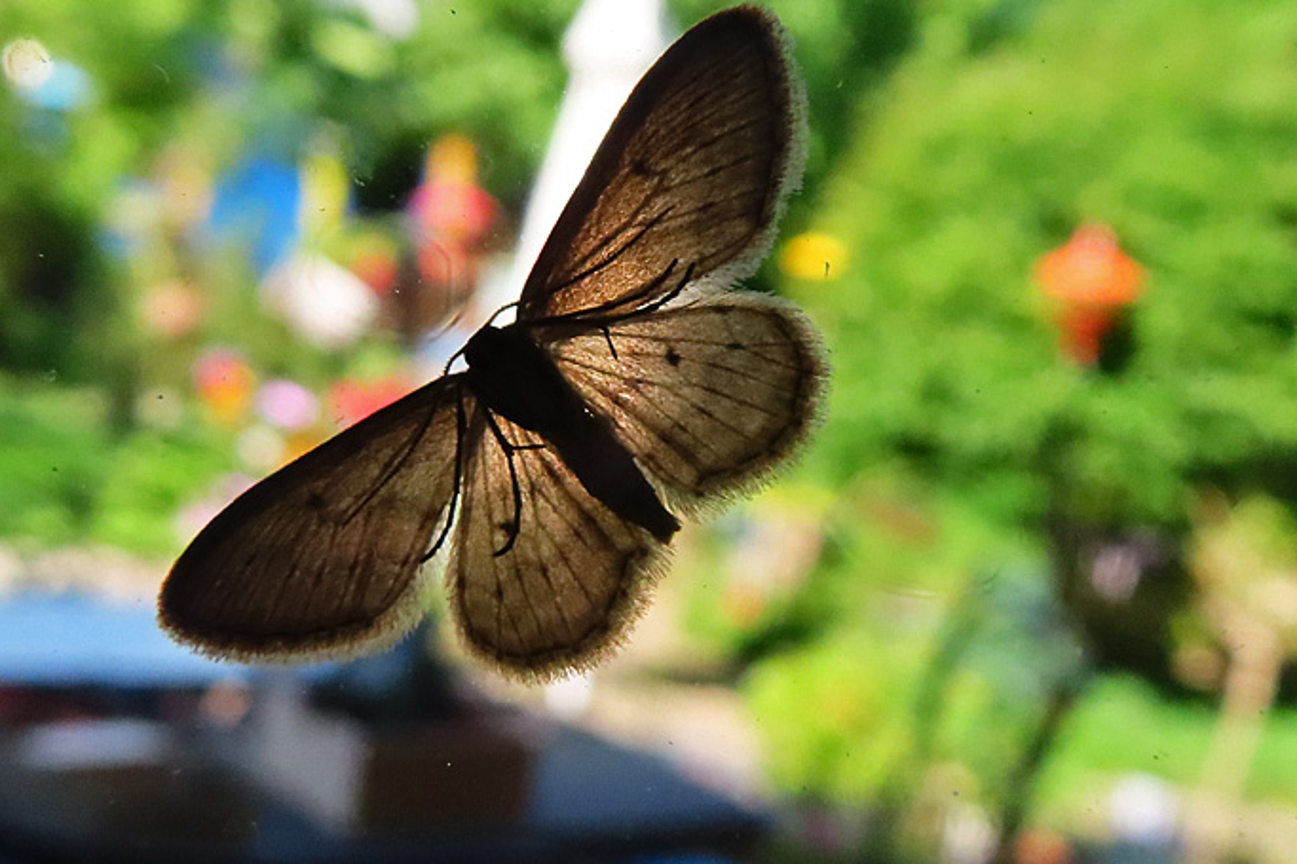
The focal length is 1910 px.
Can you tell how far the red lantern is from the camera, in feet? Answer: Looking through the camera, the red lantern is about 10.9 ft away.
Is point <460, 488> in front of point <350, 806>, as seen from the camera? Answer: yes
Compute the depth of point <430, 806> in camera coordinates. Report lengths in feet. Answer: The z-distance from the camera to point <430, 806> is 13.7 ft.
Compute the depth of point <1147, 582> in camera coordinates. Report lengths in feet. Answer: The distance between the lens and point <1147, 582> is 15.6 ft.
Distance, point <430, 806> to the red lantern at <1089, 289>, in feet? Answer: The red lantern at <1089, 289> lies at a distance from point <430, 806> of about 5.9 ft.
